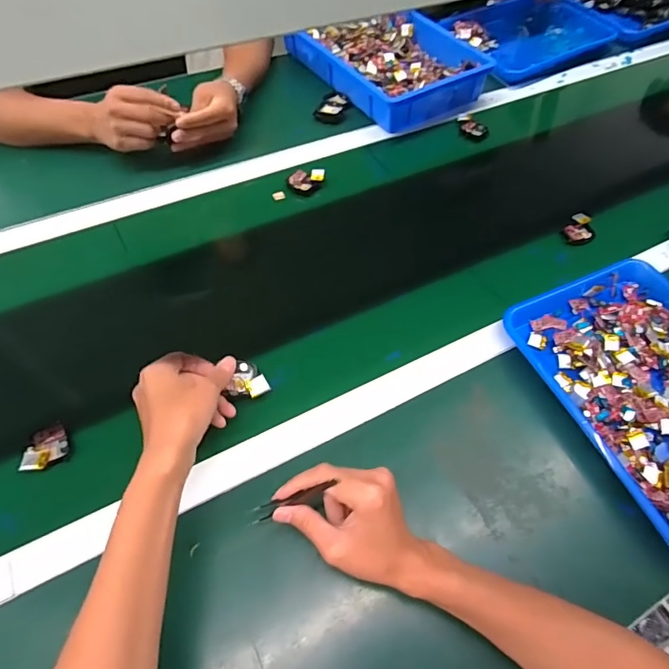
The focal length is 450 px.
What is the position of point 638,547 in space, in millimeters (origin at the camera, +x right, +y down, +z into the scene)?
(300, 209, 392)

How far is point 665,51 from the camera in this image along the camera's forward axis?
96.4 cm

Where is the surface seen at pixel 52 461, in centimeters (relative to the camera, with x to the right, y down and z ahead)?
(-28.1, 13.3, 47.3)

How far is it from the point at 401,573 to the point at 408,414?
0.17 m

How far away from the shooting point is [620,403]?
1.545 feet

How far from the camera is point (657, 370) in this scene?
502mm

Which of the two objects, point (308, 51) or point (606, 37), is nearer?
point (308, 51)

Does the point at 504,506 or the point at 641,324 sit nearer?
the point at 504,506

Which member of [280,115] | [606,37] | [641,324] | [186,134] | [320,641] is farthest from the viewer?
[606,37]

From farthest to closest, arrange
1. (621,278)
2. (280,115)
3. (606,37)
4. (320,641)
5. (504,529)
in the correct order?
(606,37)
(280,115)
(621,278)
(504,529)
(320,641)

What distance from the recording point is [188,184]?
0.74 m

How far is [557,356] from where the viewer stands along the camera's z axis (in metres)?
0.53

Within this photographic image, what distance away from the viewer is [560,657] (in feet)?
1.04

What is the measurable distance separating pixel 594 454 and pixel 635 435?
0.195 ft

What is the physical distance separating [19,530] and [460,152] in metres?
0.80

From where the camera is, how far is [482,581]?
351 millimetres

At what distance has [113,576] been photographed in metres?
0.32

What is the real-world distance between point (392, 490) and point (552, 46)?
1074mm

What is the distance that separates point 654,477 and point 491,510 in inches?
6.92

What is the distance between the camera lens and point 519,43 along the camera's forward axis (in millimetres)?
1037

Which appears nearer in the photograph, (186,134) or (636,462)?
(636,462)

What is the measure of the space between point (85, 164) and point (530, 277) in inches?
29.45

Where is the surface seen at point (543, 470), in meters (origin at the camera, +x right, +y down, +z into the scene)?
(0.228, 0.149, 0.449)
